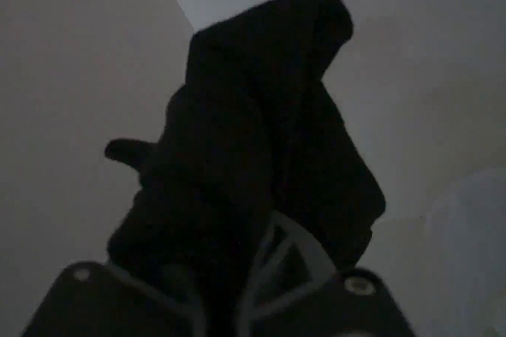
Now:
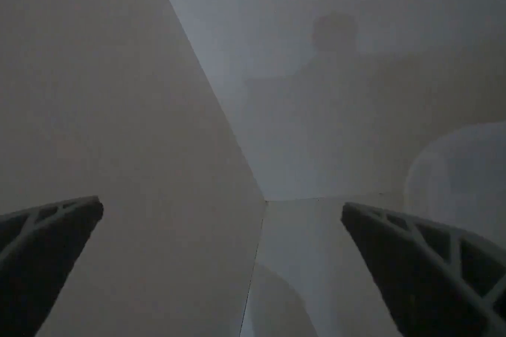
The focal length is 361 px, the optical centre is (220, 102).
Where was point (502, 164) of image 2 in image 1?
out of view
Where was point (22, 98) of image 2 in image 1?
[94, 166]
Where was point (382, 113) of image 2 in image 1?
[416, 143]
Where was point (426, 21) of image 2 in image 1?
[450, 58]
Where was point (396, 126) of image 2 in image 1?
[430, 153]
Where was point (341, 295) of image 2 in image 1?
hidden
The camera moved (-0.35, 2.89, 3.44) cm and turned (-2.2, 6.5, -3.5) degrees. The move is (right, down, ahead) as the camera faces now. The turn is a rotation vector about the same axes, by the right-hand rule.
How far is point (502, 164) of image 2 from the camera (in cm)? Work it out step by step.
Match in image 1: out of view, so can't triangulate
Depth ~ 18.1 cm
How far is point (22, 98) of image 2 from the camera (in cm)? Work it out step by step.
Match in image 1: (94, 166)
Lens distortion: too large to triangulate
Depth ~ 18.8 cm
